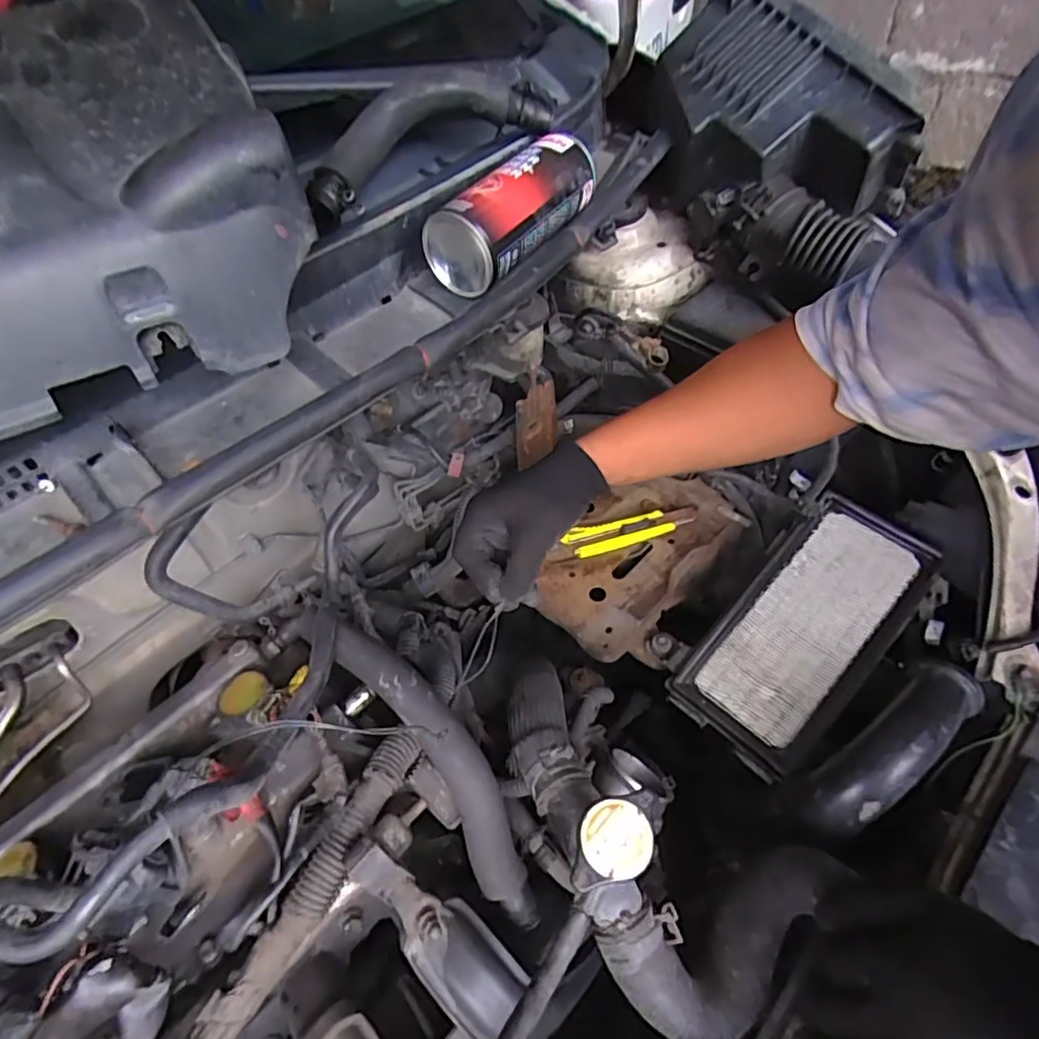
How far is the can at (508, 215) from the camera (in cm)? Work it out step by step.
Edge pixels: (431, 273), (590, 153)
True size ~ 16.1 cm
Size in pixels = sqrt((590 - 431)**2 + (273 - 153)**2) = 199 px
Focal length ~ 610 px
Distance from the camera = focal length * true size / size in pixels = 610 * 16.1 / 199 = 49.4 cm
